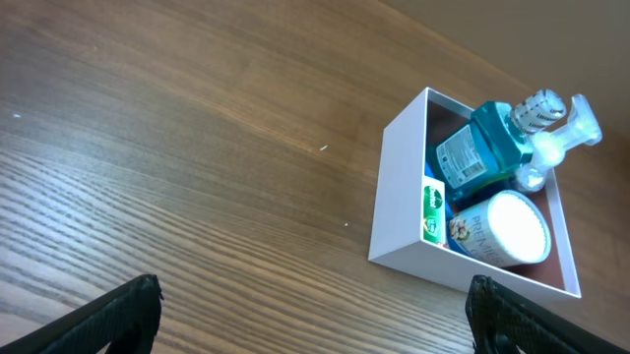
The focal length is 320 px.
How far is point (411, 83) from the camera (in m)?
0.512
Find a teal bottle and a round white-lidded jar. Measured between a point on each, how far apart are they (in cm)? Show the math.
Teal bottle: pixel (479, 155), depth ≈ 34.2 cm
Round white-lidded jar: pixel (499, 230), depth ≈ 32.9 cm
Difference across the image ≈ 8.0 cm
Depth difference = 34.2 - 32.9 = 1.3 cm
Distance = √(difference across the image² + depth difference²) = √(8.0² + 1.3²) = 8.1 cm
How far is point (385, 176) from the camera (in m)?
0.382
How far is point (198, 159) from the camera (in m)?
0.328
